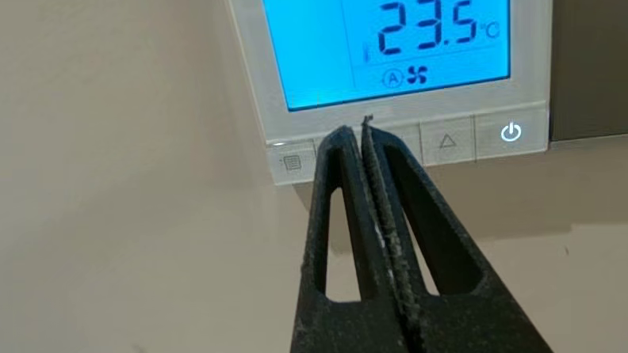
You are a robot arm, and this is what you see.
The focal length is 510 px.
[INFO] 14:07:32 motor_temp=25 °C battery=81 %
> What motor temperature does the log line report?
25 °C
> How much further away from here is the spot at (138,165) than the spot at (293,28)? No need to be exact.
~4 centimeters.
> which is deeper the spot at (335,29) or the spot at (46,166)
The spot at (46,166).
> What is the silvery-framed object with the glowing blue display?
It is a digital thermostat or climate control unit.
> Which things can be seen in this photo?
A wall-mounted digital control unit with a lit screen and buttons, a pale wall, and a pair of black gripper fingers.
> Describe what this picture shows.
Black gripper fingers are held in front of a thermostat-like control unit with a glowing blue display on a pale wall.
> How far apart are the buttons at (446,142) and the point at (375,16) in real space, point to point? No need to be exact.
~4 centimeters.
